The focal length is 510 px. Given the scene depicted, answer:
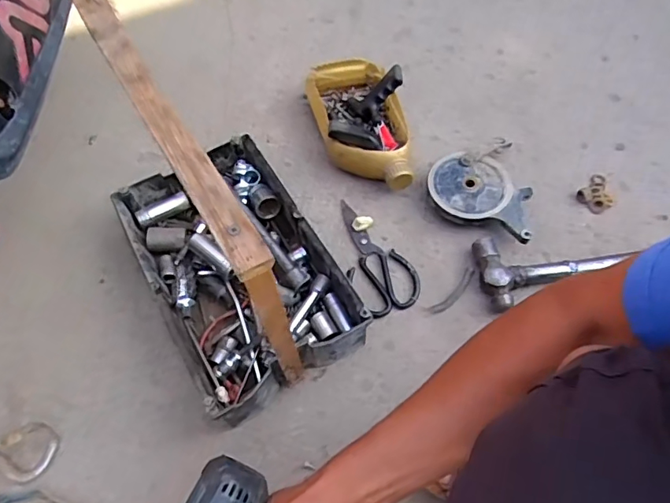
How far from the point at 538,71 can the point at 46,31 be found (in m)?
0.725

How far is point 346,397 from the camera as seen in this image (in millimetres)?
644

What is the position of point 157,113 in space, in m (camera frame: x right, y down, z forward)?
(-0.141, -0.110, 0.405)

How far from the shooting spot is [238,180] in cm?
76.9

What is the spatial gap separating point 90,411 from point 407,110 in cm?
64.5

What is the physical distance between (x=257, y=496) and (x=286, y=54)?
29.91 inches

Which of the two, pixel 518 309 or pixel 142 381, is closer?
pixel 518 309

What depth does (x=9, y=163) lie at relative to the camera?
1.808ft

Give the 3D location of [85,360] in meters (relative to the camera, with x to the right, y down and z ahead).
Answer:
(-0.330, 0.144, 0.676)

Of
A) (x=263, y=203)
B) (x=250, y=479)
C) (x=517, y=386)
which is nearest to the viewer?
(x=517, y=386)

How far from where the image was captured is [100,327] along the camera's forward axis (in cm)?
69.9

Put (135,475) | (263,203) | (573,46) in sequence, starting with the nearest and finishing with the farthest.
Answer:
(135,475), (263,203), (573,46)

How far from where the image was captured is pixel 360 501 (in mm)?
411

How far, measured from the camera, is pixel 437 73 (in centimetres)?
86.7

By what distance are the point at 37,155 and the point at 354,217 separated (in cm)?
50.3

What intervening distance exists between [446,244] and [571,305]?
0.377m

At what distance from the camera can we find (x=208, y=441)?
619 mm

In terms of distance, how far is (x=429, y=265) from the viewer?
724 mm

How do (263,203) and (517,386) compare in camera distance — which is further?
(263,203)

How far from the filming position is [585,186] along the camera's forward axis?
2.463 ft

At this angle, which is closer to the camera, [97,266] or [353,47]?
[97,266]

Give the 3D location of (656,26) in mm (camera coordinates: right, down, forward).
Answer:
(525, -367, 822)

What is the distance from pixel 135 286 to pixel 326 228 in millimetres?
289
